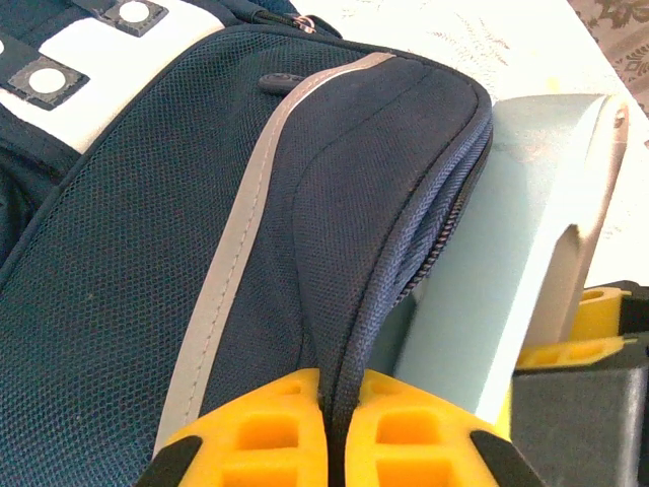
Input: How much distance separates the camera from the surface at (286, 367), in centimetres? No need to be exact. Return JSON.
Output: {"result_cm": 12}
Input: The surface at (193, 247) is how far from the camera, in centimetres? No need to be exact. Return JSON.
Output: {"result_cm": 15}
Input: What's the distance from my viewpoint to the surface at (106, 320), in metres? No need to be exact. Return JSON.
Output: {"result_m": 0.14}
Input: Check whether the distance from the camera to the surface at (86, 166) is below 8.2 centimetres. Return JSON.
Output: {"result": false}
